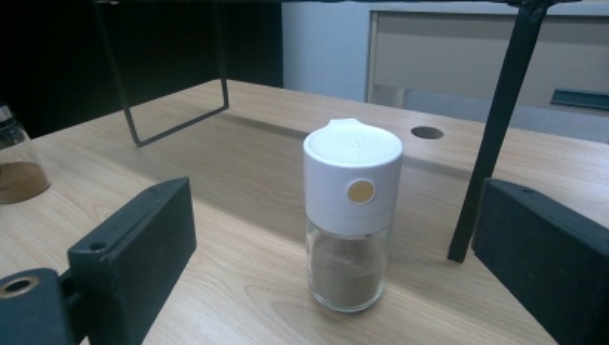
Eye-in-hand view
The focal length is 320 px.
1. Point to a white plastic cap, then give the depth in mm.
x=353, y=221, 235 mm
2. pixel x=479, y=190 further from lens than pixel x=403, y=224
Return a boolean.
false
